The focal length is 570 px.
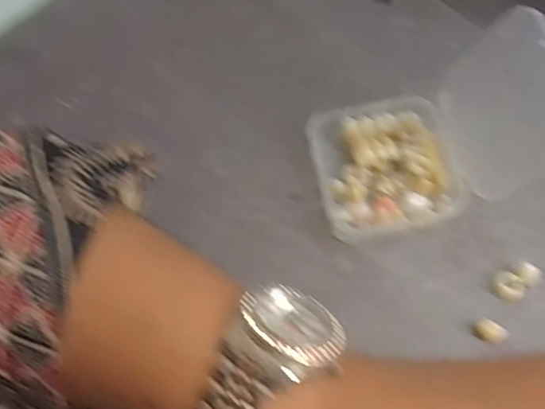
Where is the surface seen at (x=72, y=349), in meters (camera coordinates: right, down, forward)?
(-0.057, 0.041, 0.163)

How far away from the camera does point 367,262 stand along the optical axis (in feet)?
0.771

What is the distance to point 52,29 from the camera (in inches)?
11.22

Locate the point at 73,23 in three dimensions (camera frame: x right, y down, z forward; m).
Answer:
(-0.098, -0.089, 0.283)

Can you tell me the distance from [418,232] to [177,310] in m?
0.118

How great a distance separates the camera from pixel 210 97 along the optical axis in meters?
0.273

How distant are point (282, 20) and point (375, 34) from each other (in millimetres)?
47

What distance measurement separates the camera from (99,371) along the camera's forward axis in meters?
0.163

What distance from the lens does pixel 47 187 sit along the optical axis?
0.592 feet

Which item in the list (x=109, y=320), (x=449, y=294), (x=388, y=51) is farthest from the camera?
(x=388, y=51)

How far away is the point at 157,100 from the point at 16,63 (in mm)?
76

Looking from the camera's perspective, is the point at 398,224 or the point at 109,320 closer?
the point at 109,320

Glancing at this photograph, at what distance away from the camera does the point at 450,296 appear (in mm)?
228

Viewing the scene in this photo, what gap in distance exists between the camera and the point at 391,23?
28.0cm

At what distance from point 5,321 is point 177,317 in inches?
2.02

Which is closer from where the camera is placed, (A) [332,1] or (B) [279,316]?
(B) [279,316]

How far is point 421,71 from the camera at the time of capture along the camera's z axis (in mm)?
267

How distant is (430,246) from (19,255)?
0.506 ft

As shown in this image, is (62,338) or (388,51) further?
(388,51)

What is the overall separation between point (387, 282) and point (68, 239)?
126 mm

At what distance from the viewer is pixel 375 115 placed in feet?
0.809

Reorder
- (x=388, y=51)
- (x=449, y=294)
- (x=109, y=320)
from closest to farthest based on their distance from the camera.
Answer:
(x=109, y=320)
(x=449, y=294)
(x=388, y=51)

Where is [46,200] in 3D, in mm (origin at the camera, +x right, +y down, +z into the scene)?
(-69, -1, 176)
